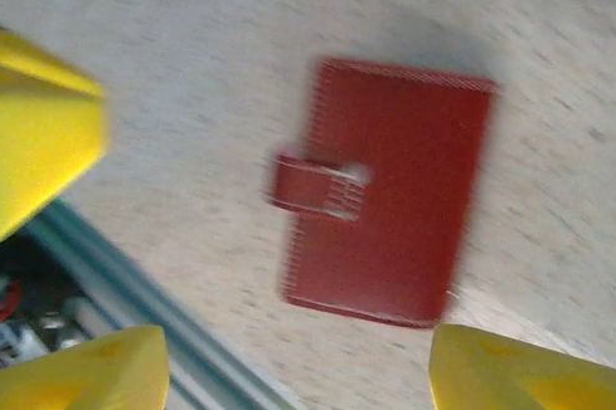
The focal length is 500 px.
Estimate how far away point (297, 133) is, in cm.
25.3
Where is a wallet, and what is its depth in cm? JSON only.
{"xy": [373, 185], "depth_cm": 19.3}
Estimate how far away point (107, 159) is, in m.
0.343
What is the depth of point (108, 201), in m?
0.347
